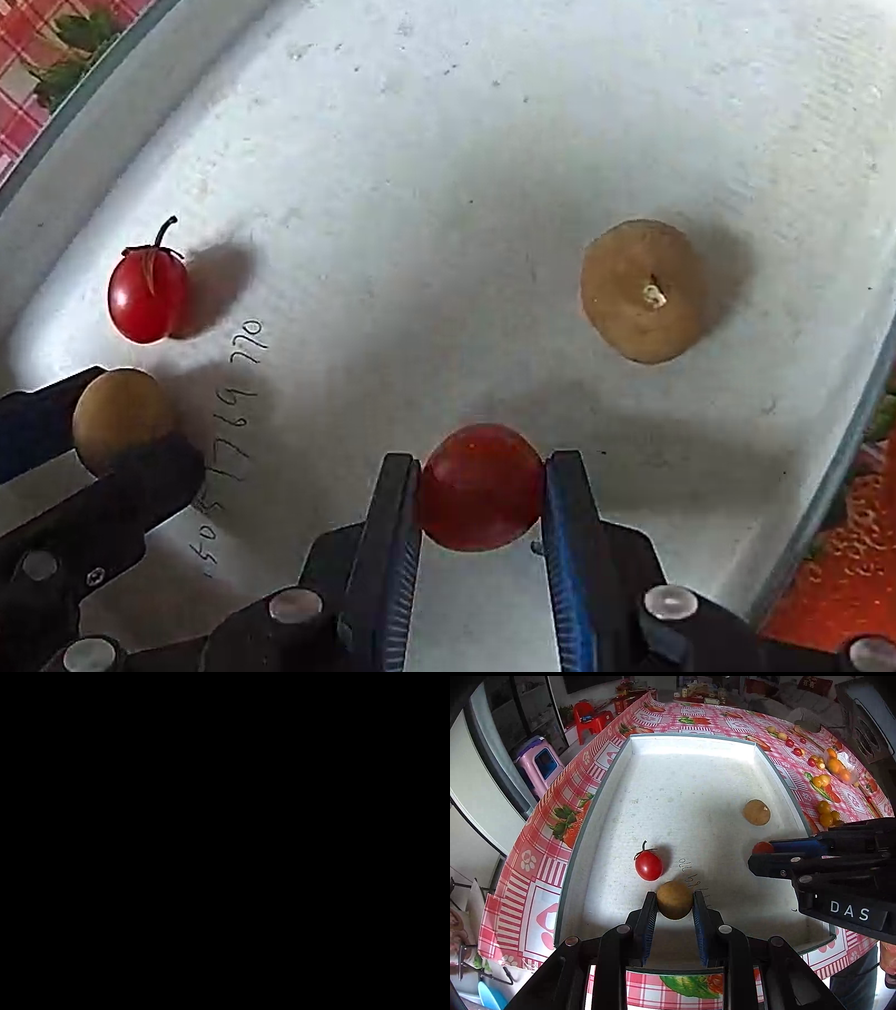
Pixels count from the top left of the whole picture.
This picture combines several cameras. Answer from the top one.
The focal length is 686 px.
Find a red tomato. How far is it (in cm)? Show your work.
Location: (481, 485)
Edge pixels: (480, 424), (480, 552)
Size in the image = 552 - 424 = 128 px
Real size ≈ 2.3 cm
Depth = focal length * real size / size in the image = 686 * 2.3 / 128 = 12.3 cm
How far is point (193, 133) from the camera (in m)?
0.193
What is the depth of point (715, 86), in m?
0.164
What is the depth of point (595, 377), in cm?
14.2
